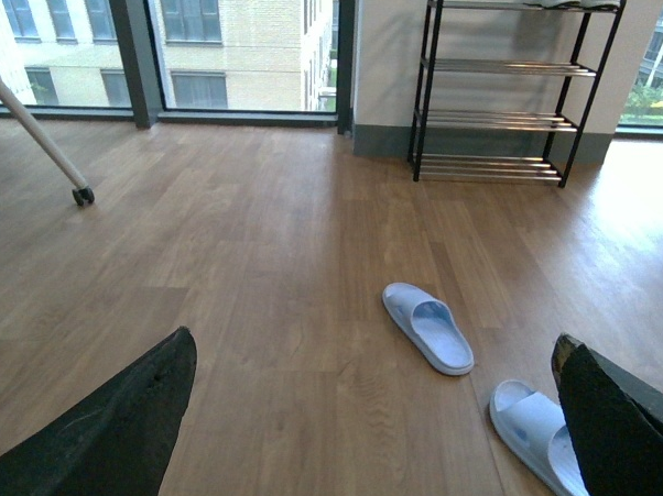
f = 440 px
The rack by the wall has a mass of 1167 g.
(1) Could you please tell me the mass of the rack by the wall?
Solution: 1167 g
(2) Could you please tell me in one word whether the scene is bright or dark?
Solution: Bright
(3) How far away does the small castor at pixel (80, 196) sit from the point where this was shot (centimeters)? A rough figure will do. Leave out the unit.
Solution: 124
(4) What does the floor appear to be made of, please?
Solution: Wood or wood-look planks
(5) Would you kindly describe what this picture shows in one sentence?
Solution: Two pale blue slippers lie on a brown floor in a room with large windows and a metal rack, with two dark gripper fingers at the lower edges.
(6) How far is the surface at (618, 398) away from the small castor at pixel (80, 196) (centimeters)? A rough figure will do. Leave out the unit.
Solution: 141
